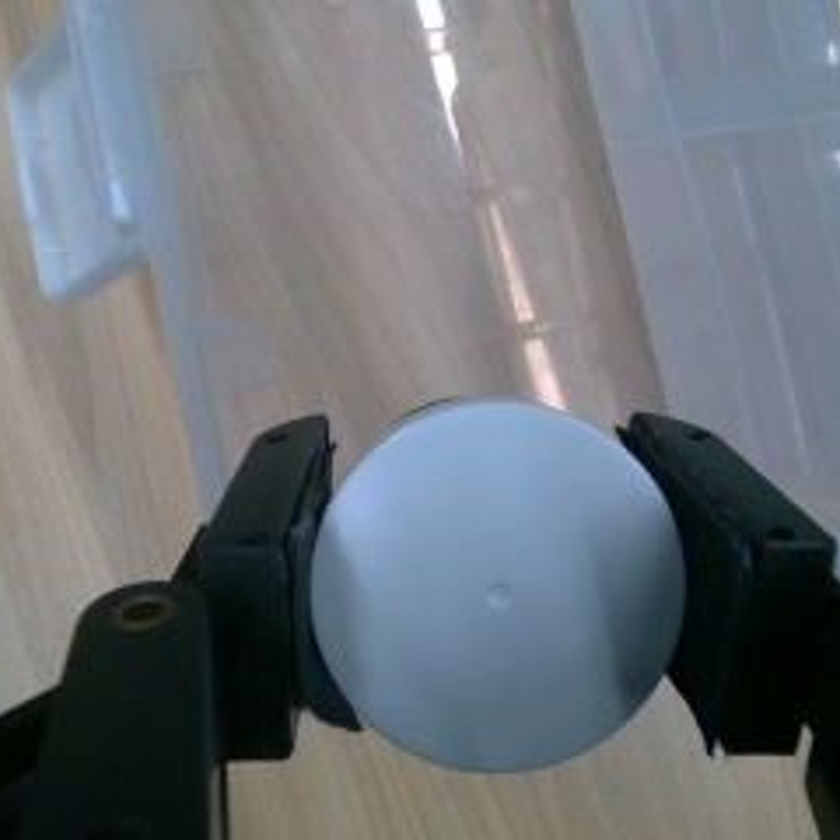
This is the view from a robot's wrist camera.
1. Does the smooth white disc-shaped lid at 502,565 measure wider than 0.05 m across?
No.
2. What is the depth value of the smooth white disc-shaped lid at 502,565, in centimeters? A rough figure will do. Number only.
7
